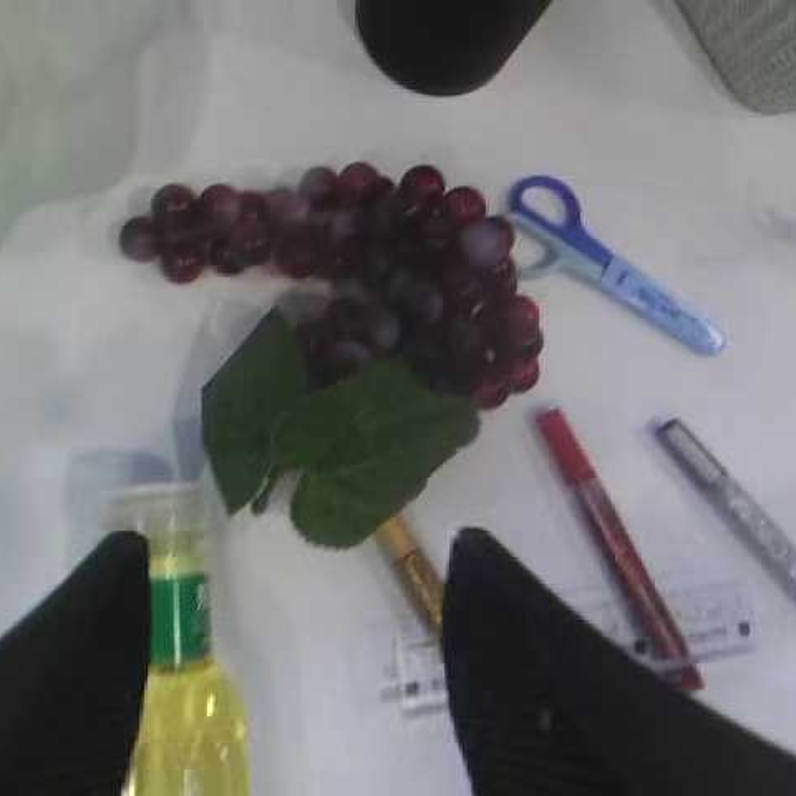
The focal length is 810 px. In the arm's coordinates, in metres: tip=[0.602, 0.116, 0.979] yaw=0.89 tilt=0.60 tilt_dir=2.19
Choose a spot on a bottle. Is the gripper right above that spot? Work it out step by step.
Bottle: at (189, 753)
Spot straight below the gripper: (202, 559)
Error right in the picture ≈ -0.002 m
Error up in the picture ≈ -0.057 m
Picture right, in the arm's axes = (cos(yaw), sin(yaw)) = (cos(0.89), sin(0.89)) = (0.629, 0.777)
Picture up, in the arm's axes = (-sin(yaw), cos(yaw)) = (-0.777, 0.629)
Move = error right × picture right + error up × picture up = -0.002 × (0.629, 0.777) + (-0.057) × (-0.777, 0.629) = (0.043, -0.037) m
New position = tip + move = (0.602, 0.116) + (0.043, -0.037) = (0.645, 0.079) m
Length of the move = √(0.043² + (-0.037)²) = 0.057 m
Lined up (within 0.02 m)? 0.057 ≥ 0.02, so no
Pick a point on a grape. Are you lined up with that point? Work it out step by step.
Grape: at (138, 239)
Spot straight below the gripper: (202, 559)
Error right in the picture ≈ -0.027 m
Error up in the picture ≈ 0.122 m
Picture right, in the arm's axes = (cos(yaw), sin(yaw)) = (cos(0.89), sin(0.89)) = (0.629, 0.777)
Picture up, in the arm's axes = (-sin(yaw), cos(yaw)) = (-0.777, 0.629)
Move = error right × picture right + error up × picture up = -0.027 × (0.629, 0.777) + 0.122 × (-0.777, 0.629) = (-0.112, 0.056) m
New position = tip + move = (0.602, 0.116) + (-0.112, 0.056) = (0.490, 0.172) m
Length of the move = √((-0.112)² + 0.056²) = 0.125 m
Lined up (within 0.02 m)? 0.125 ≥ 0.02, so no
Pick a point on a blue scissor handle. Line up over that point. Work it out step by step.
Blue scissor handle: at (572, 232)
Spot straight below the gripper: (202, 559)
Error right in the picture ≈ 0.171 m
Error up in the picture ≈ 0.149 m
Picture right, in the arm's axes = (cos(yaw), sin(yaw)) = (cos(0.89), sin(0.89)) = (0.629, 0.777)
Picture up, in the arm's axes = (-sin(yaw), cos(yaw)) = (-0.777, 0.629)
Move = error right × picture right + error up × picture up = 0.171 × (0.629, 0.777) + 0.149 × (-0.777, 0.629) = (-0.008, 0.227) m
New position = tip + move = (0.602, 0.116) + (-0.008, 0.227) = (0.594, 0.343) m
Length of the move = √((-0.008)² + 0.227²) = 0.227 m
Lined up before moving (within 0.02 m)? 0.227 ≥ 0.02, so no
